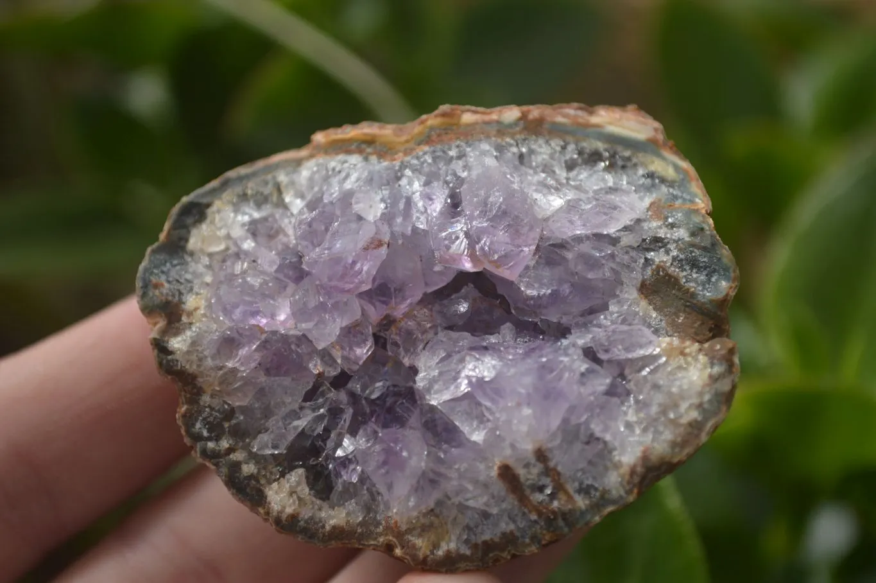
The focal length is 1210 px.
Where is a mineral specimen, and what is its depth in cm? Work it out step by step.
Position in the image: (449, 329)
Endpoints: (160, 359), (730, 298)
Apparent span = sqrt((730 - 160)^2 + (359 - 298)^2) = 573 px
Physical span: about 5.4 cm
Depth = focal length * physical span / apparent span = 1210 * 5.4 / 573 = 11.4 cm
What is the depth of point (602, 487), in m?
0.108
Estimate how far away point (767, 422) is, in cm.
14.9
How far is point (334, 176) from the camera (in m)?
0.120
